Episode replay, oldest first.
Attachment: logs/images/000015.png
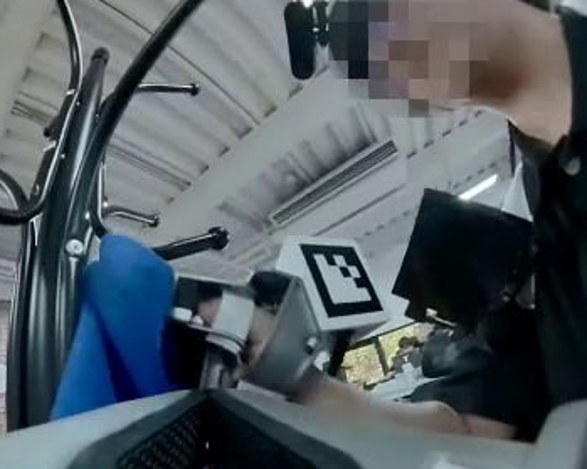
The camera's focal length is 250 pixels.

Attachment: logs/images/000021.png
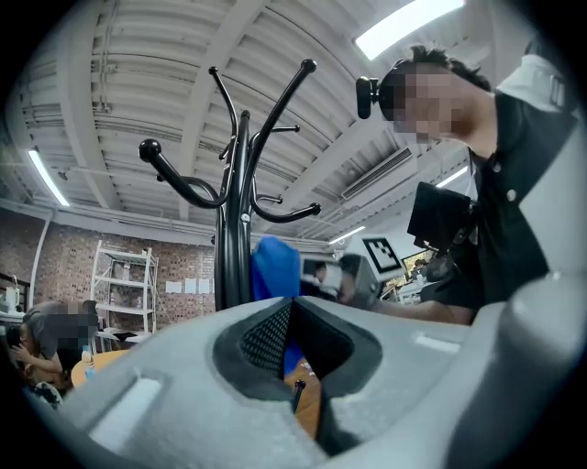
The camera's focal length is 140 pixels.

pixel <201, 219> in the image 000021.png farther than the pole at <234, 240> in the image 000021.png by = 109.5 in
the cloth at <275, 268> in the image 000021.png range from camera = 5.9 in
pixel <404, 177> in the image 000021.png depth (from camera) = 85.5 in
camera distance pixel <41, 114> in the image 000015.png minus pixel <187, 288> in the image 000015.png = 38.9 in
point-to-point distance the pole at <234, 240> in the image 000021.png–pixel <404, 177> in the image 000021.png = 126.1 in
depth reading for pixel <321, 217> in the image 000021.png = 139.0 in
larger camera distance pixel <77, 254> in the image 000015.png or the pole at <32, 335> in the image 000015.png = pixel <77, 254> in the image 000015.png
